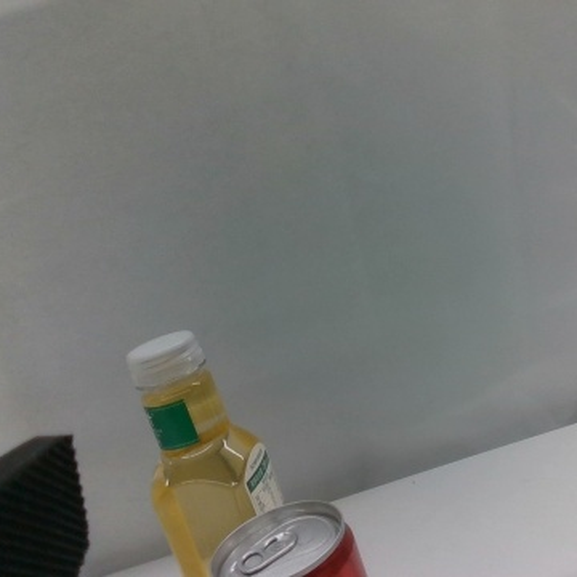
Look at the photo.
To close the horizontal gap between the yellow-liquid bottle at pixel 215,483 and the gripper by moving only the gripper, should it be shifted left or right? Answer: Left.
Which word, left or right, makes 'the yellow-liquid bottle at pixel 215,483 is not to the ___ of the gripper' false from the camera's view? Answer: Left.
